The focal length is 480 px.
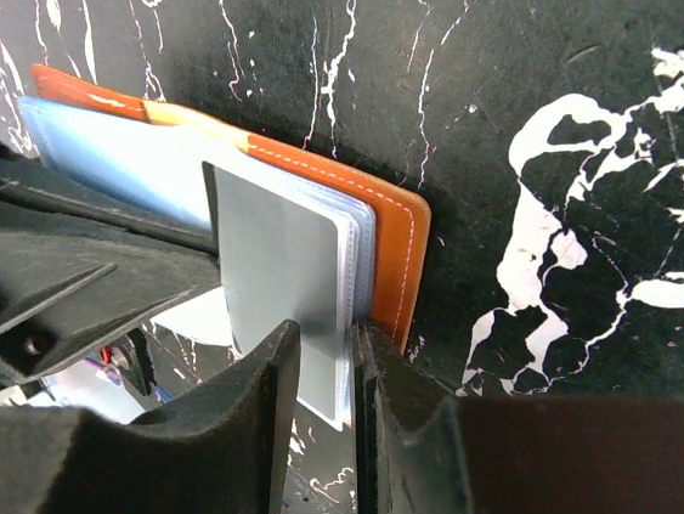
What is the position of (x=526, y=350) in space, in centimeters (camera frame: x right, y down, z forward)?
(4.6, 2.3, 11.7)

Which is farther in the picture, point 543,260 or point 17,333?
point 17,333

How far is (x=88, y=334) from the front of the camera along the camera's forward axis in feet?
0.56

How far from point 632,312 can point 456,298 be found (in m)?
0.04

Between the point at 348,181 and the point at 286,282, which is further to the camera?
the point at 286,282

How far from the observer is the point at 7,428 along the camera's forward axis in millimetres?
32

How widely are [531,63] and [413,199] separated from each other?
38mm

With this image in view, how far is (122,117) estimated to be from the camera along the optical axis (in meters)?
0.15

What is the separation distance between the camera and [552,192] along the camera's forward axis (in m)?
0.10

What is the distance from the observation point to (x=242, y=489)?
6.5 centimetres

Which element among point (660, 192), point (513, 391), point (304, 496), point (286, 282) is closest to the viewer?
point (660, 192)

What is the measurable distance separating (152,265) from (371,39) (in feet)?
0.33

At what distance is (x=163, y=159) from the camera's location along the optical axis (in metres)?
0.15

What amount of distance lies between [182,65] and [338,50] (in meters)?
0.07

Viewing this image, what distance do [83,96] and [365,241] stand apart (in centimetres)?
10.7

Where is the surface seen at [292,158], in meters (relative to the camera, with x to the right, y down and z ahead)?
(-0.013, -0.026, 0.130)

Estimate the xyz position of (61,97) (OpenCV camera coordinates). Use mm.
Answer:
(-95, -54, 164)

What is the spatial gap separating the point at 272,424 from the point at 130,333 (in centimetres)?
26.2

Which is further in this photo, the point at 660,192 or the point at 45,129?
the point at 45,129

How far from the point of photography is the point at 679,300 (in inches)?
3.48

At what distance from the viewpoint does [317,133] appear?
5.26 inches

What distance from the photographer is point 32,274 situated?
156 mm

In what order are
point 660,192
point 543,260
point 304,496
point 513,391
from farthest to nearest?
point 304,496, point 513,391, point 543,260, point 660,192
